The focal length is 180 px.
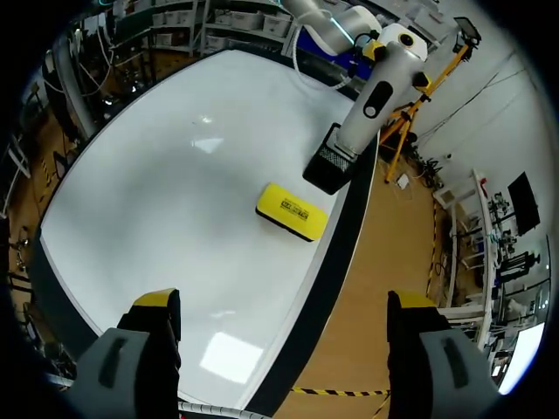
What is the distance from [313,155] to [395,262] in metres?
1.389

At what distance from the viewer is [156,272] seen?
21.4cm

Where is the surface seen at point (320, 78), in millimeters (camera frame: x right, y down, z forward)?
(133, -486, 526)

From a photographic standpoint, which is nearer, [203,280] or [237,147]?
[203,280]

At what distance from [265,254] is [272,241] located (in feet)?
0.077

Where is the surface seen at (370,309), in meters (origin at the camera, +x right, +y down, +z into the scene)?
(0.636, 0.703, 1.112)

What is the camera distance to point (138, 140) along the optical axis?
27.1 cm

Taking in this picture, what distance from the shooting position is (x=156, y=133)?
0.289 metres

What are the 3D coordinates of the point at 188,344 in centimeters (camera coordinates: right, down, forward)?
(-13.9, 18.9, 18.9)

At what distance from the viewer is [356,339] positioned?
100.5cm

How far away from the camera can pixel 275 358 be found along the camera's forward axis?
0.711 feet

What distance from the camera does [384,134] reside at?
1486mm

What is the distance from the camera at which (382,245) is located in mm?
1328

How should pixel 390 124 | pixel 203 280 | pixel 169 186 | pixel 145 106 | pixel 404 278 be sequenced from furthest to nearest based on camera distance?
pixel 390 124, pixel 404 278, pixel 145 106, pixel 169 186, pixel 203 280

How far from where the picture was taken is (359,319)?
3.492 ft

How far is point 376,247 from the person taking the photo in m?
1.309

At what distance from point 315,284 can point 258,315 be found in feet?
0.342

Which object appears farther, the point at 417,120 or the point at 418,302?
the point at 417,120

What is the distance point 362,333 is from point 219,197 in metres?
1.338

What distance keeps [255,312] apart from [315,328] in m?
0.103

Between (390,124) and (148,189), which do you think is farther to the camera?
(390,124)

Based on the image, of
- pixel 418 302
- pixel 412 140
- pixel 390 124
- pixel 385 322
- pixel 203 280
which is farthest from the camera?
pixel 390 124

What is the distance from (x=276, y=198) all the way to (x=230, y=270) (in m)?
0.128
